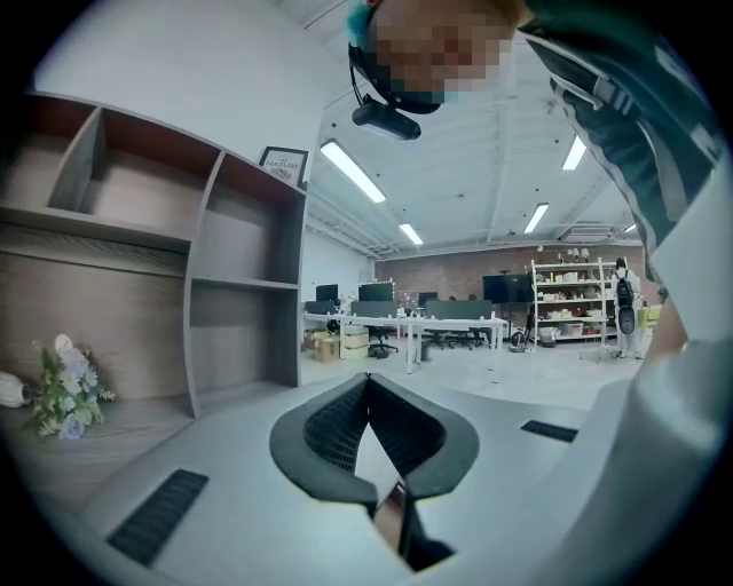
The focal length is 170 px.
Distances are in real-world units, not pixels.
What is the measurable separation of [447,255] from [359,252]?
2.814 metres

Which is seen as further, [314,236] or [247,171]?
[314,236]

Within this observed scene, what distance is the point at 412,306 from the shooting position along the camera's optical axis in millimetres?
2687

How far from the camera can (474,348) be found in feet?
11.185

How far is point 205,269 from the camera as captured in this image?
0.340 meters

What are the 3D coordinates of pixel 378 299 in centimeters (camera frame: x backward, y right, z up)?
(-272.6, 23.0, -15.1)

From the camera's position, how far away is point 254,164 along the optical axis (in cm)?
32.0

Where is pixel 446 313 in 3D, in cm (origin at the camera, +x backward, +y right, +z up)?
(-212.6, 107.5, -30.5)

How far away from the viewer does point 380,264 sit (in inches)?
234.22

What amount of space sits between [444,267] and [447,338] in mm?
2124

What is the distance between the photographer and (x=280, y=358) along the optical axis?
471mm

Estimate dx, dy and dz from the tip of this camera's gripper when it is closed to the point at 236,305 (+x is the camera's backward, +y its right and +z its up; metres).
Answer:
(-0.292, -0.350, 0.012)

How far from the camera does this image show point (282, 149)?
47.3 cm

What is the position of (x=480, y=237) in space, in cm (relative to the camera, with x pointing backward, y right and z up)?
(-435.8, 338.4, 152.7)

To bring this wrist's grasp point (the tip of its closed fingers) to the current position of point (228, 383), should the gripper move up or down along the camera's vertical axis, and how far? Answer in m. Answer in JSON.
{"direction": "down", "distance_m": 0.199}

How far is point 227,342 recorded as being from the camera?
0.372 m

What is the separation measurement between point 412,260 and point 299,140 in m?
5.248

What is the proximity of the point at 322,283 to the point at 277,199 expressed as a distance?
13.021 feet

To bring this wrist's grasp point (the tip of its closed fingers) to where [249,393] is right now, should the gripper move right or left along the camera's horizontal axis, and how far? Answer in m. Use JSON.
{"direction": "left", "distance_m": 0.293}

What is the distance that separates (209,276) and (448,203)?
12.355 ft

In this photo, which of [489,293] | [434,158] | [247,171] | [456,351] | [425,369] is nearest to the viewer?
[247,171]

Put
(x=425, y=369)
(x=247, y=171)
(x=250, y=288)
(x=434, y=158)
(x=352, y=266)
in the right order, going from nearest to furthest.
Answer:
(x=247, y=171), (x=250, y=288), (x=434, y=158), (x=425, y=369), (x=352, y=266)

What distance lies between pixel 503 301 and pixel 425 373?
332.4 centimetres

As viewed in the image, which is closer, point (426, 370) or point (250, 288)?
point (250, 288)

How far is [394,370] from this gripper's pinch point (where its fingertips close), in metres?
2.676

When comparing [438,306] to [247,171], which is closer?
[247,171]

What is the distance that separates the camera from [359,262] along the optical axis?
5.608 m
